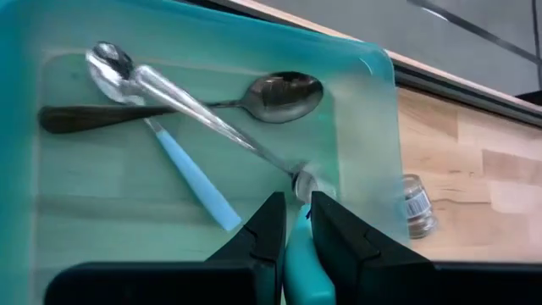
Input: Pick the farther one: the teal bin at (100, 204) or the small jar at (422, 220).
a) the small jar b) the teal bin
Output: a)
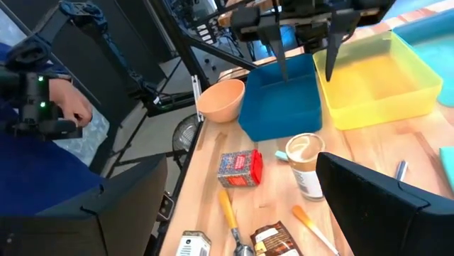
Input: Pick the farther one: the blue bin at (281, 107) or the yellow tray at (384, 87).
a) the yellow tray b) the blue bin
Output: b)
